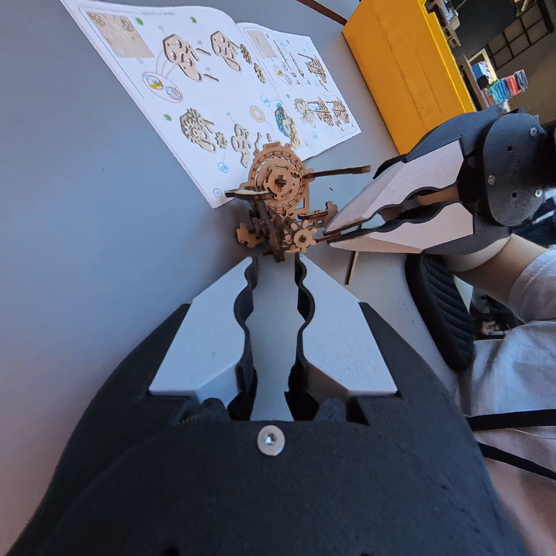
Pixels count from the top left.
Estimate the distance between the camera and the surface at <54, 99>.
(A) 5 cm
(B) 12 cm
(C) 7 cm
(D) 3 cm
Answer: (B) 12 cm
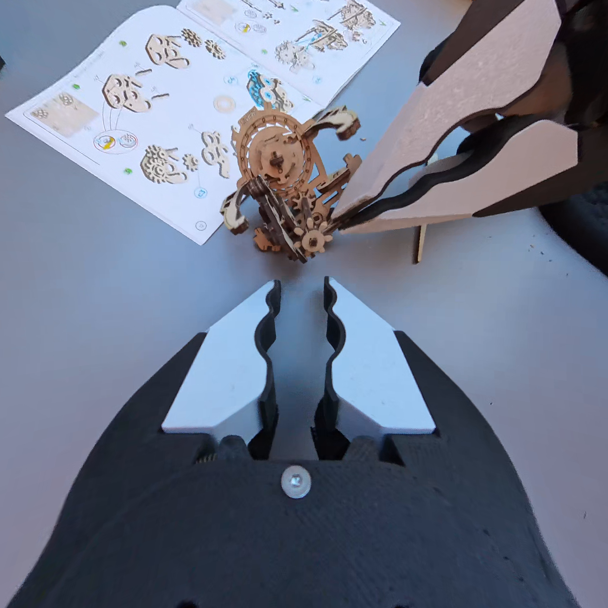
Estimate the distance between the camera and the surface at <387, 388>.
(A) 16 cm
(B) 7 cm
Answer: (B) 7 cm
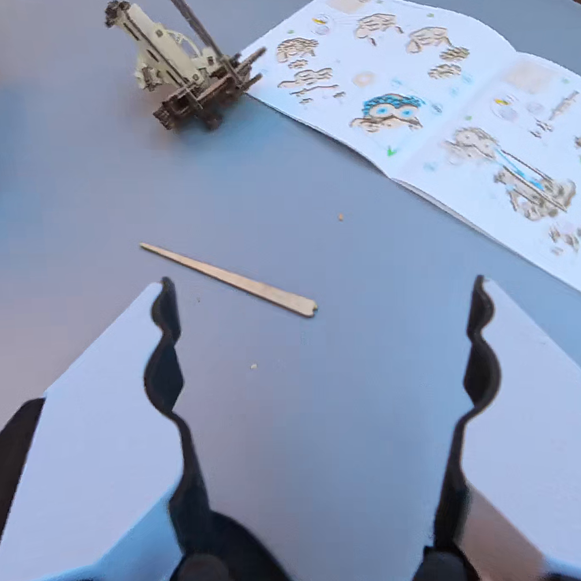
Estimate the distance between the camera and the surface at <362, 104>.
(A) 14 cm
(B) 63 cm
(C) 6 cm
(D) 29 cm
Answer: (D) 29 cm
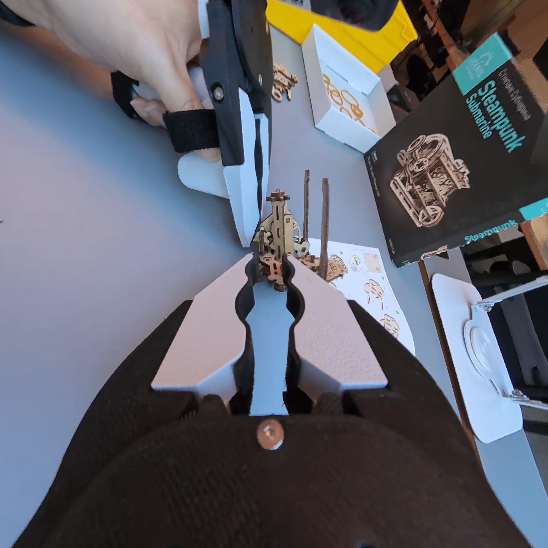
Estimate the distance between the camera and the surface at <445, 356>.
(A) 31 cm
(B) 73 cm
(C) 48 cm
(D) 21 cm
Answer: (A) 31 cm
